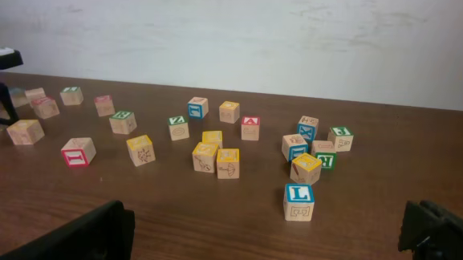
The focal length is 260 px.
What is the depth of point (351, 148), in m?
0.443
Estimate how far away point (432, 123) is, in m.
0.526
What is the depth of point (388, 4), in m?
0.497
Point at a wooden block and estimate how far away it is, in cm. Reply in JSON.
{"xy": [26, 132], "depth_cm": 41.6}
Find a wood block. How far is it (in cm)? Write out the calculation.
Pixel: (123, 124)
Opposite edges: (123, 111), (123, 133)
Size in pixels = 133 - 111 = 22 px
Physical size ≈ 4.0 cm
Depth = focal length · physical size / size in pixels = 260 · 4.0 / 22 = 47.3 cm
